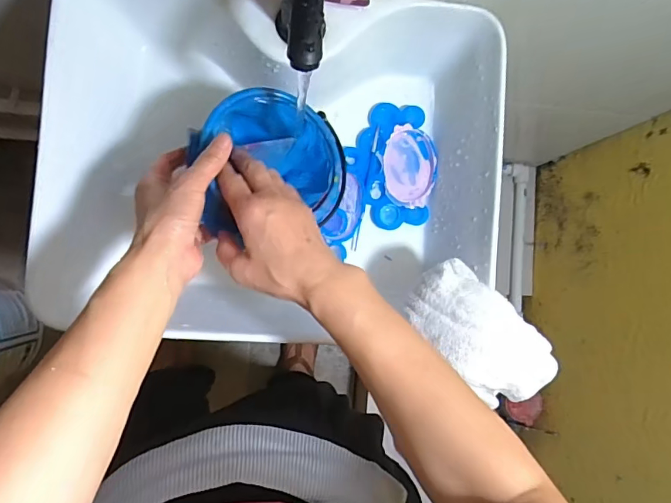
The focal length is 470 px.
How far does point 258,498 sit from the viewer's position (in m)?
0.34

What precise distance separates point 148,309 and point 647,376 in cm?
80.4

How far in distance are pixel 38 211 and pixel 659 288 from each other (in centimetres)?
87.4

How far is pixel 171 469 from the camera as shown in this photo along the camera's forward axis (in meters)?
0.37

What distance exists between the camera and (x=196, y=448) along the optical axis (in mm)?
379

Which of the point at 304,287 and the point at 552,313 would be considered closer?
the point at 304,287

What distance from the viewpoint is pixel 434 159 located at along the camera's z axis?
1.921ft

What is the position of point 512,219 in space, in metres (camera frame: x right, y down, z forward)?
(0.420, -0.076, 1.119)

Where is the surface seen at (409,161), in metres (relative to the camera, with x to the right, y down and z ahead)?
(0.094, -0.113, 0.594)

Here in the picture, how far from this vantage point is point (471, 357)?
452 millimetres

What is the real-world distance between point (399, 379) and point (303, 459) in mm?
114

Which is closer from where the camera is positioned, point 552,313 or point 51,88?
point 51,88

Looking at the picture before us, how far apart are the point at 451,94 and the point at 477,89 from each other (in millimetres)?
42

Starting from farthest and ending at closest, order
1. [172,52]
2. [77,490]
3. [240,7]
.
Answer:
[172,52] → [240,7] → [77,490]

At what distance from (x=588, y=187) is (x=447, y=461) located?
808 mm

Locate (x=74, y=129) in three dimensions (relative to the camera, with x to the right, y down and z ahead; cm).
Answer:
(-26.7, -12.5, 48.5)

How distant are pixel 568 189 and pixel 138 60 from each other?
875mm

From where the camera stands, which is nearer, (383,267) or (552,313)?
(383,267)

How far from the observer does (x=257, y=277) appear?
0.38 metres

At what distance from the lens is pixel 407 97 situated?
0.61 metres

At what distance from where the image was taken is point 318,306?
36.7 centimetres

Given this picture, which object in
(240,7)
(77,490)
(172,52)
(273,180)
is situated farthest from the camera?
(172,52)

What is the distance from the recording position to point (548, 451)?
98.3 cm
